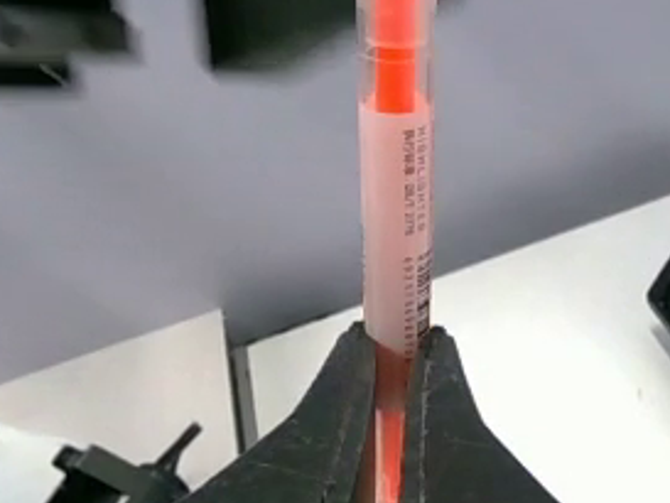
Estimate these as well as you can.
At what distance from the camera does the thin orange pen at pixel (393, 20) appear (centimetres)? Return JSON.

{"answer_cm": 12}

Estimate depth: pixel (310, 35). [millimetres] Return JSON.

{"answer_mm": 191}

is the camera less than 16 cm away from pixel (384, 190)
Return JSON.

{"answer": true}

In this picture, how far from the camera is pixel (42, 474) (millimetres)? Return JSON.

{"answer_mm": 463}

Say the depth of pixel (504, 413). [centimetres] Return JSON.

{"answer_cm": 61}

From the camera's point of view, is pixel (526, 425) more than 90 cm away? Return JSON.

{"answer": false}

